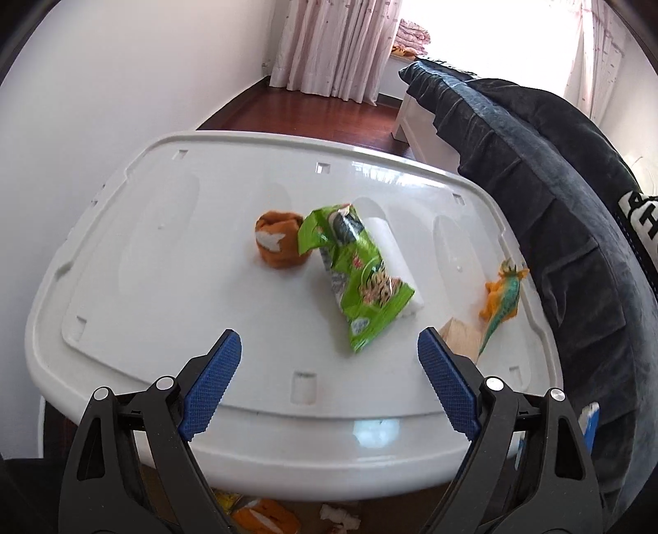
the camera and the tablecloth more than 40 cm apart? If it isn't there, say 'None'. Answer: None
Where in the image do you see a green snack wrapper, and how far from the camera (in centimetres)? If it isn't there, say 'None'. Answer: (358, 267), 18.1 cm
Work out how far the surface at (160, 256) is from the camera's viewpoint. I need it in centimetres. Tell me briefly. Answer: That's 21.2 cm.
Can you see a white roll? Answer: yes
